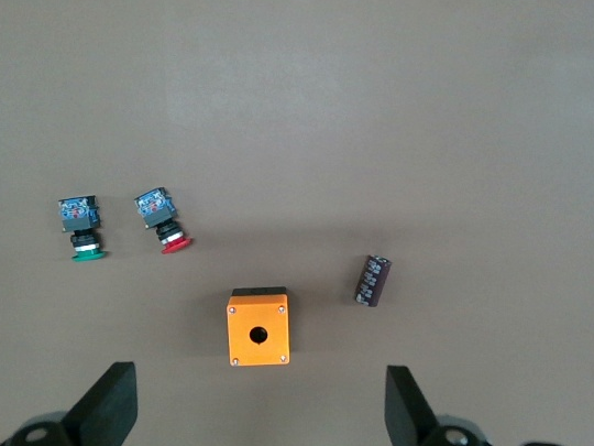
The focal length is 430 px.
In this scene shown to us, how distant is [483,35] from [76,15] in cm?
49.1

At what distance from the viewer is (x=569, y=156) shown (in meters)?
0.551

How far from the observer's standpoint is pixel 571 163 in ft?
1.812

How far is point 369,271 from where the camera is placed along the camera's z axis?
1.795ft

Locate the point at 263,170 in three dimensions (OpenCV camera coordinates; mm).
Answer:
(-42, -67, 537)

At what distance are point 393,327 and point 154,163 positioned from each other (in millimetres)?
382

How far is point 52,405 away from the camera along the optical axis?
1.911ft

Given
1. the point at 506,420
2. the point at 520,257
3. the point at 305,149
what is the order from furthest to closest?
the point at 506,420, the point at 520,257, the point at 305,149

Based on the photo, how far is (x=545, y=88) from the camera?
534mm

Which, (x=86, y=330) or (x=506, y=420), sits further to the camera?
(x=506, y=420)

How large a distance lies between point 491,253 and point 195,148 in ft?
1.349

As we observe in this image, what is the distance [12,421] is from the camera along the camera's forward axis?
584mm

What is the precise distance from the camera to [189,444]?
0.602 metres

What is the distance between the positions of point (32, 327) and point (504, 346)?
645 millimetres

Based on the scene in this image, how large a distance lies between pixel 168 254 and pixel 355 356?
0.288 metres

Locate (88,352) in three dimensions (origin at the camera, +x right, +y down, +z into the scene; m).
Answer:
(-0.282, 0.176, 0.571)

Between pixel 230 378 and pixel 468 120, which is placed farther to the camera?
pixel 230 378

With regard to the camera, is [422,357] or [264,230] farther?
[422,357]

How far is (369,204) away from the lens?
551 mm

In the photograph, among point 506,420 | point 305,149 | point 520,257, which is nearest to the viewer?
point 305,149

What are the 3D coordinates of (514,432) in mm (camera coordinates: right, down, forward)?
(317, 305, 620)

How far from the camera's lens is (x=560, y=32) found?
523 mm

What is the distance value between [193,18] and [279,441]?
1.883 feet
